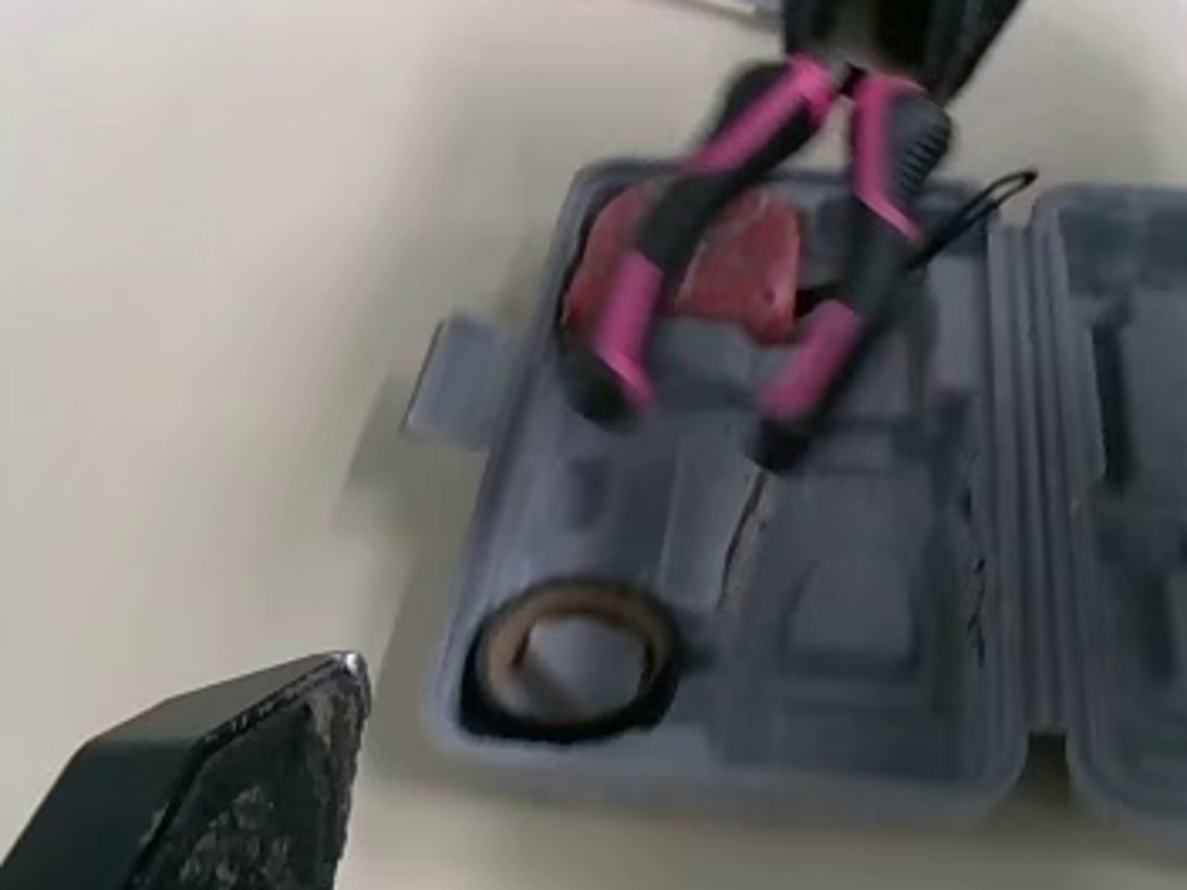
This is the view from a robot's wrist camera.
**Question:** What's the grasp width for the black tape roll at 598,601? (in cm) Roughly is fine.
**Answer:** 4 cm

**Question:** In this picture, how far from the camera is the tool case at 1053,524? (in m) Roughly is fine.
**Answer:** 0.28 m

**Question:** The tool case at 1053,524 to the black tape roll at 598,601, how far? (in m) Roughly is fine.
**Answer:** 0.10 m

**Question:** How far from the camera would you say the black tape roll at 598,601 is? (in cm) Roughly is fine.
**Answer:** 27 cm

